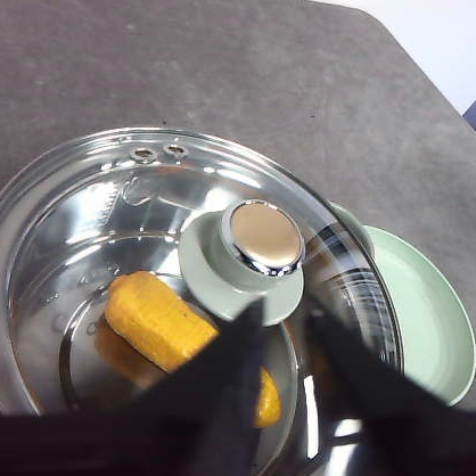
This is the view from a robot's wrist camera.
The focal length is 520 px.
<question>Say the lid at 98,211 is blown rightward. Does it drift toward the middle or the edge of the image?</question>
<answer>the middle</answer>
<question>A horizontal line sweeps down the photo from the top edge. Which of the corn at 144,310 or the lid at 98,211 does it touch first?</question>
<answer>the lid</answer>
